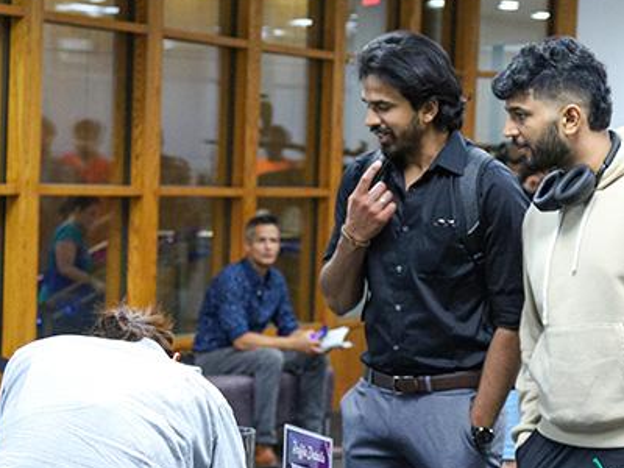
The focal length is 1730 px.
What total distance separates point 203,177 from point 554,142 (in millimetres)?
6387

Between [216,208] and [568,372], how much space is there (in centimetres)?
652

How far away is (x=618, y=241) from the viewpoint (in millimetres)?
3137

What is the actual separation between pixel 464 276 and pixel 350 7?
698 cm

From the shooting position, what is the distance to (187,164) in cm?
939

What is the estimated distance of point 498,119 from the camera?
1226cm

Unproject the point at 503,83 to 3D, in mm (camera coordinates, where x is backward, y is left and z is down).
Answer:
(-3252, -359, -283)

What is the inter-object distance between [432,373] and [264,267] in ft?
15.3

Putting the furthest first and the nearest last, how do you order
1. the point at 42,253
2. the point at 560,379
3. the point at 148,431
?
the point at 42,253, the point at 560,379, the point at 148,431

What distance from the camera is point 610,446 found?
3140mm

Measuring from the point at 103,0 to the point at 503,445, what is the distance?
5134 millimetres

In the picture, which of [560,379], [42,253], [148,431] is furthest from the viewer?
[42,253]

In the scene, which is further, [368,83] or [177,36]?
[177,36]

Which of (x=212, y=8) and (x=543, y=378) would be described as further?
(x=212, y=8)

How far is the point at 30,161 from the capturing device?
8.05 metres

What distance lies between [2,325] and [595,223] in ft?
17.2

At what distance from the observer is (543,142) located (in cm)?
322

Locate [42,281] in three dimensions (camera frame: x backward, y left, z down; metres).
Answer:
(-8.32, 1.29, 0.23)

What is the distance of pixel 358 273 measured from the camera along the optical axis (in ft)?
12.5

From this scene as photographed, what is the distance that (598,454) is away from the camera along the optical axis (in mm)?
3154

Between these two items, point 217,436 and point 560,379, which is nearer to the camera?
point 217,436

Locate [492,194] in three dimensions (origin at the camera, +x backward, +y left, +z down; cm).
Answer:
(-368, -38, -8)

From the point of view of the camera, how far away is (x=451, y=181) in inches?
146
